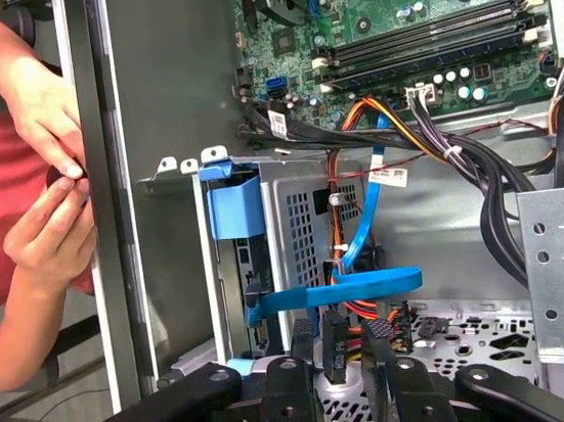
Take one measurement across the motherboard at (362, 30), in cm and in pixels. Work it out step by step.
Real size ≈ 25.1 cm
Endpoints: (236, 30), (552, 30)
Size in pixels = 552 - 236 = 316 px
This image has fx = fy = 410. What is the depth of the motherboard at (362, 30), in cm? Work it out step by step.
Depth = focal length * real size / size in pixels = 410 * 25.1 / 316 = 32.6 cm
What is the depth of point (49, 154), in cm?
43.0
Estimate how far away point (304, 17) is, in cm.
32.4
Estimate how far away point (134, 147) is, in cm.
23.5
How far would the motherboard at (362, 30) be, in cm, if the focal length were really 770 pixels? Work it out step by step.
Depth = focal length * real size / size in pixels = 770 * 25.1 / 316 = 61.2 cm
